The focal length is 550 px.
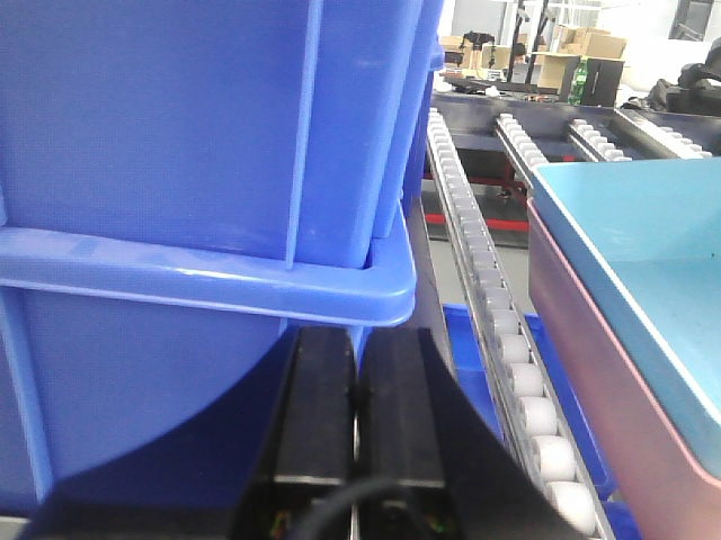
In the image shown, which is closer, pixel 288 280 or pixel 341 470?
pixel 341 470

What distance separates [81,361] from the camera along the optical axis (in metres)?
0.230

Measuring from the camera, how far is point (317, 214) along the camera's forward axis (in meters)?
0.215

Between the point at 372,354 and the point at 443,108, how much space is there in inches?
58.30

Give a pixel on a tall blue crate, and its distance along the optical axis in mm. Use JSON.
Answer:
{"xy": [193, 169], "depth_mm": 195}

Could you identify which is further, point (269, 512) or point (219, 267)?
point (219, 267)

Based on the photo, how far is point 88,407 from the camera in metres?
0.251

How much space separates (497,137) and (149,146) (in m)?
1.487

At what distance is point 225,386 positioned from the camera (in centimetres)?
24.9

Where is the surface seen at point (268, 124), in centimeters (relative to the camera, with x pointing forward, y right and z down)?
(19.1, -2.7, -4.2)

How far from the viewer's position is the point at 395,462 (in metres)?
0.075

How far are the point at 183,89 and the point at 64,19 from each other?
46 millimetres

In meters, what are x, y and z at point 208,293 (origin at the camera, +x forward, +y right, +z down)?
(0.209, -0.052, 0.018)

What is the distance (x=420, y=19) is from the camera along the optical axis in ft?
0.637

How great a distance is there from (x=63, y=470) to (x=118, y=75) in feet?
0.671

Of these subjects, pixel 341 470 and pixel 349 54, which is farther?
pixel 349 54

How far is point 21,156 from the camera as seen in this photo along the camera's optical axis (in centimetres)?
20.0

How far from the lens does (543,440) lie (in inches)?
15.66
